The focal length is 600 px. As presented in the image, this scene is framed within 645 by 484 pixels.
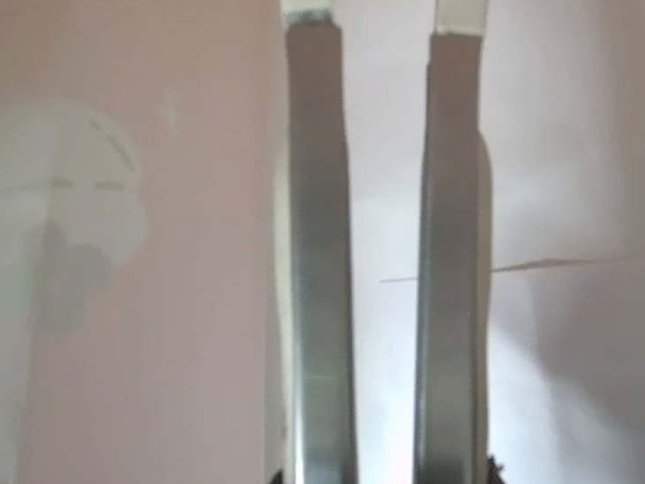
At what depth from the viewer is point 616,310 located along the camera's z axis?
124 mm

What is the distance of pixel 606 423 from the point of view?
0.130 metres

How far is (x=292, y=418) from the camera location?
3.20 inches

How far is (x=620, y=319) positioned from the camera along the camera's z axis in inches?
4.87

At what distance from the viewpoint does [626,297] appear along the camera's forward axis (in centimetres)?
12.2

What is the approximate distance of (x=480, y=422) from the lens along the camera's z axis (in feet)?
0.274

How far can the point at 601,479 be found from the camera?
0.132 metres
